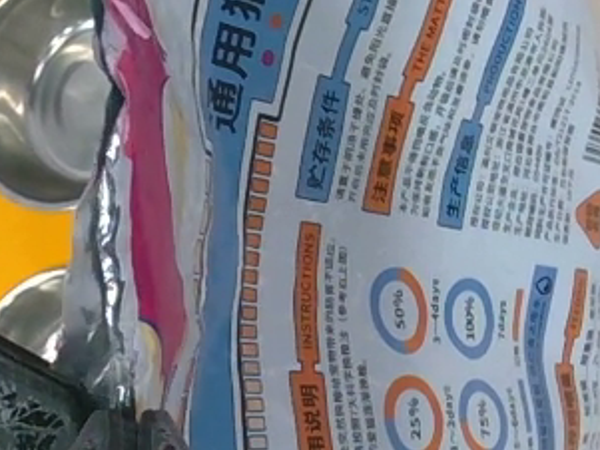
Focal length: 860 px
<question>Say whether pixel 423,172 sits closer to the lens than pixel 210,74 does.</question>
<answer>No</answer>
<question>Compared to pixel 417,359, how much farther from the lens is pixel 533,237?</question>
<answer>The depth of pixel 533,237 exceeds that of pixel 417,359 by 5.3 cm.</answer>
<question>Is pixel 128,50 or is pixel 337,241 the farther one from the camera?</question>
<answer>When pixel 128,50 and pixel 337,241 are compared by camera distance, the farther is pixel 337,241.</answer>
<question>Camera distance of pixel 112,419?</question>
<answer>Seen from the camera, pixel 112,419 lies at a depth of 13.0 cm.</answer>
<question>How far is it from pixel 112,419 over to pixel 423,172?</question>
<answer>The segment joining pixel 112,419 and pixel 423,172 has a length of 14.9 cm.</answer>
